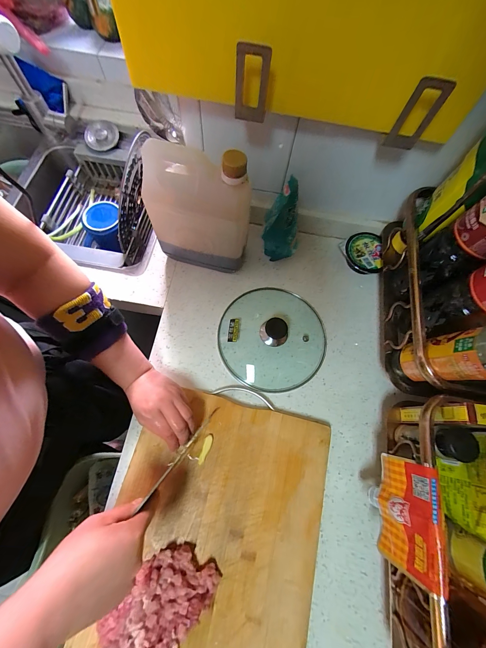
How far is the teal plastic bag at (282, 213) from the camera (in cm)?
47.5
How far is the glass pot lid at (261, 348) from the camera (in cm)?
47.0
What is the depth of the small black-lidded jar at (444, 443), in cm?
34.2
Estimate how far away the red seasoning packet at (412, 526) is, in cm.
31.5
